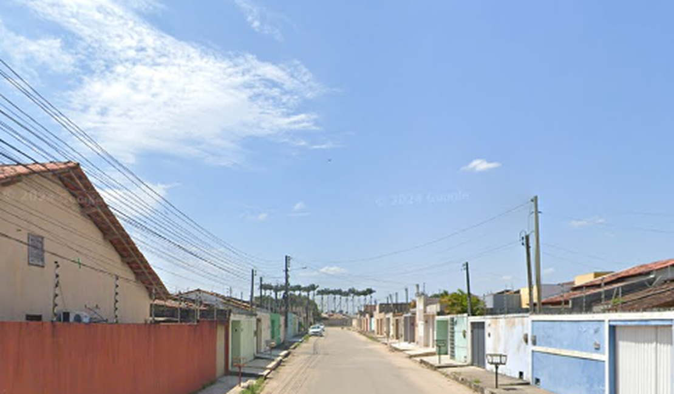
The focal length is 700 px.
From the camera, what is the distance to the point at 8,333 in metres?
9.44

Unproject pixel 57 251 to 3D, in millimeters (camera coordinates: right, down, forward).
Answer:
(-6818, 1325, 17016)

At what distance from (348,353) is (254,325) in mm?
9088

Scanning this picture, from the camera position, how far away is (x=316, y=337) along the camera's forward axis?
78.2 m

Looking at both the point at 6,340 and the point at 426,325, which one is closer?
the point at 6,340

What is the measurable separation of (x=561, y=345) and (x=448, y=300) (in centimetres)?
2900

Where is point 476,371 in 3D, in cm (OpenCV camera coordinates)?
(611, 762, 3045)

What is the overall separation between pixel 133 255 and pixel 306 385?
303 inches

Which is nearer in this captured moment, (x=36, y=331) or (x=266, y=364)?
(x=36, y=331)

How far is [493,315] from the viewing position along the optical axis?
3212 centimetres

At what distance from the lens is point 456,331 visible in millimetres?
39312

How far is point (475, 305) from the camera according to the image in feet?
159

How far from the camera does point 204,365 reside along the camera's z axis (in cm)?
2336

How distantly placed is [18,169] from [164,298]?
11.6m

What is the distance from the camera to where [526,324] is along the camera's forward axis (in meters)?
25.5

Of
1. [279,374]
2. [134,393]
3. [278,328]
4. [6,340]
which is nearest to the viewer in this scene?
[6,340]

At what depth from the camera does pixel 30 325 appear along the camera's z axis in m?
10.1

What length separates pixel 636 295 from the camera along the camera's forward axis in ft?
73.8

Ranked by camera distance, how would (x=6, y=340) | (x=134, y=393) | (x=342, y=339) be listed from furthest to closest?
(x=342, y=339) → (x=134, y=393) → (x=6, y=340)

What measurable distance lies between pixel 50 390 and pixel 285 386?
14.6 m

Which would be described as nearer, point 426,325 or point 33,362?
point 33,362

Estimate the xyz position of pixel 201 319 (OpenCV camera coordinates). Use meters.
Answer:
(-4.86, 4.40, 25.09)

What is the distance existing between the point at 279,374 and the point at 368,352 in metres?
20.0
